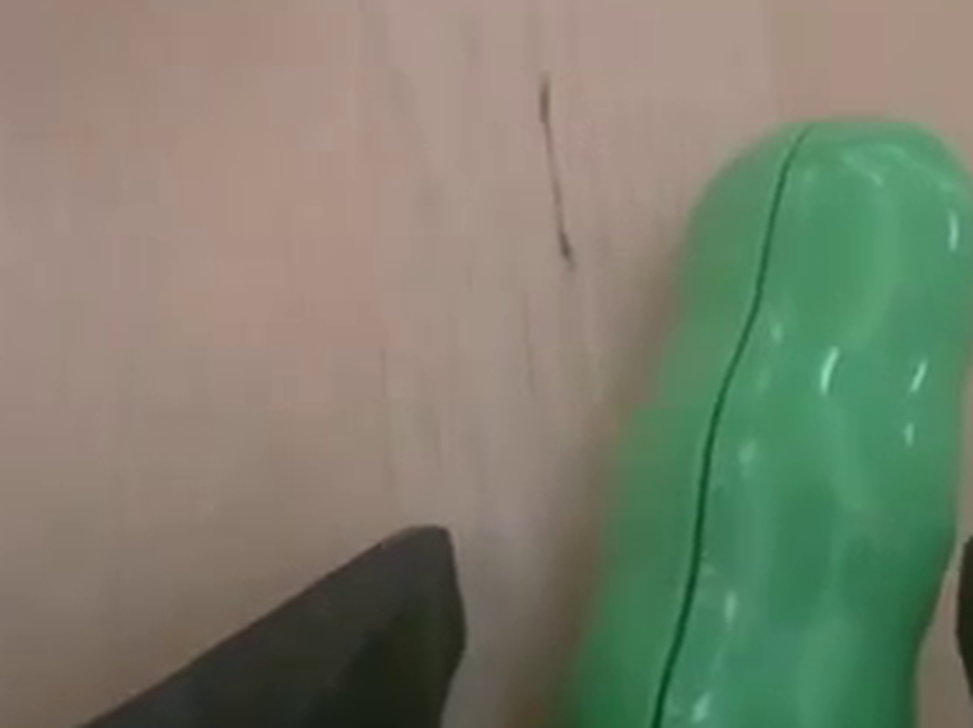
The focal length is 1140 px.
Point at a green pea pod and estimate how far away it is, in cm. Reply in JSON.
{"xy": [782, 537], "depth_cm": 9.0}
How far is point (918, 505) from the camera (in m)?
0.096
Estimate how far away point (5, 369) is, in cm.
10.1
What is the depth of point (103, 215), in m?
0.106
